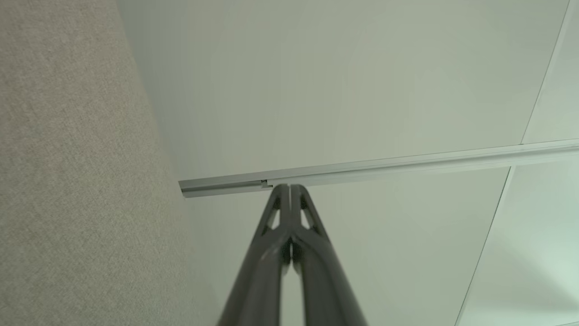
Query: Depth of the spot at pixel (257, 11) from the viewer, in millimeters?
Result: 595 mm.
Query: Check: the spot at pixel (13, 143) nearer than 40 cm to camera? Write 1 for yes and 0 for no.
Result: 1
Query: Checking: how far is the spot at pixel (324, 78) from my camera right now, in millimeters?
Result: 673 mm.
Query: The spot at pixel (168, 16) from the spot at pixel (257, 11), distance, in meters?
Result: 0.186 m.
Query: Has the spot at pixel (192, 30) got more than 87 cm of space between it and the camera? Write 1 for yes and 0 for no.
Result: 0
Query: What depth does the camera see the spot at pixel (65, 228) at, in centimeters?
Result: 19.7 cm.
